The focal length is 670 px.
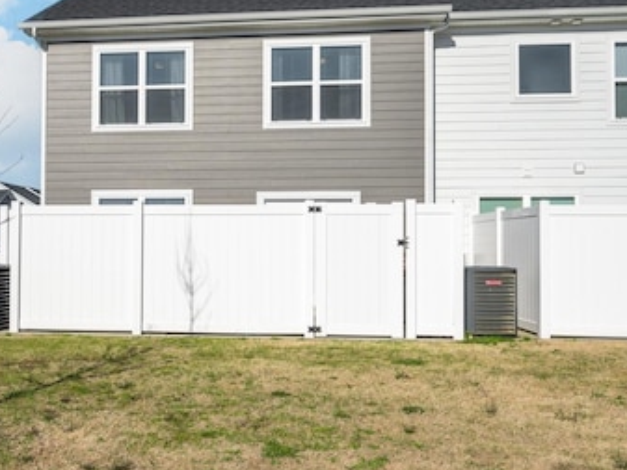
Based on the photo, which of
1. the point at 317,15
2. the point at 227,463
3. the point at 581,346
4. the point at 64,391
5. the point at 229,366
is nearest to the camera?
the point at 227,463

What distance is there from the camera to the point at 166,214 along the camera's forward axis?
10292 millimetres

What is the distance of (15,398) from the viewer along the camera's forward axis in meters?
6.28

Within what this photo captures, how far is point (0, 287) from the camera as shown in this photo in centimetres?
1053

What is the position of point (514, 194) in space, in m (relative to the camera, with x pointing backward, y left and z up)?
(-13.22, -3.74, 0.76)

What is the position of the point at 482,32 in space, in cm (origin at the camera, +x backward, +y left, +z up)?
(-1345, -318, 386)

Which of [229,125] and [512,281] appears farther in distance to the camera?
[229,125]

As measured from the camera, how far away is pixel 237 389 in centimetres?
692

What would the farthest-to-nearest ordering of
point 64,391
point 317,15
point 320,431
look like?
point 317,15 → point 64,391 → point 320,431

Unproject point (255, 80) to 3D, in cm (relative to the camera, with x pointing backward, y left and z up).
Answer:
(-1300, 113, 296)

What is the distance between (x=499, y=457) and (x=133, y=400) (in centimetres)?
338

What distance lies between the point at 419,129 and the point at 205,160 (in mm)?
4060

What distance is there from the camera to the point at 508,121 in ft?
43.7

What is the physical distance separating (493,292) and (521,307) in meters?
0.97

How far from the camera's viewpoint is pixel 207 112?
511 inches

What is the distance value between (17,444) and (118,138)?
893 centimetres

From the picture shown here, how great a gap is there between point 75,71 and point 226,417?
31.5 feet

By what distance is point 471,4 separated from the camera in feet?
44.7

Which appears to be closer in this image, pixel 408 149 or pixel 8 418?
pixel 8 418

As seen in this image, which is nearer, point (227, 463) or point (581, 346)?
point (227, 463)

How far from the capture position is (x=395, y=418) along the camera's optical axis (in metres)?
5.95

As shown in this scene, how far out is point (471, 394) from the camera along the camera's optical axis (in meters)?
6.90

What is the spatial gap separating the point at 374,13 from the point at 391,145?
8.00 ft
